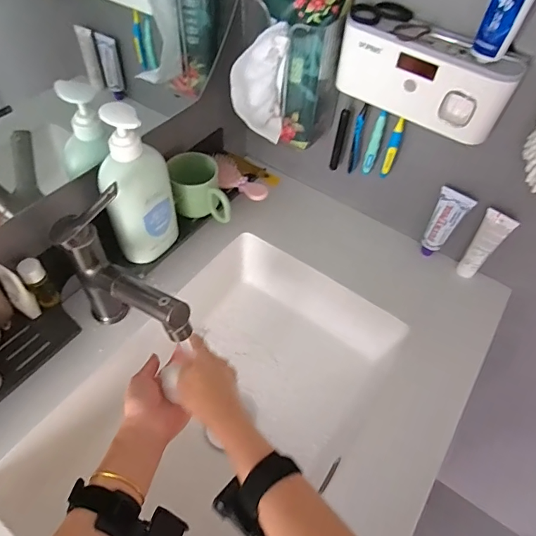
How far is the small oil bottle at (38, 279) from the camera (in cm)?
52.2
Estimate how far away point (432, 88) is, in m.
0.501
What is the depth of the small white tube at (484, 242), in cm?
65.6
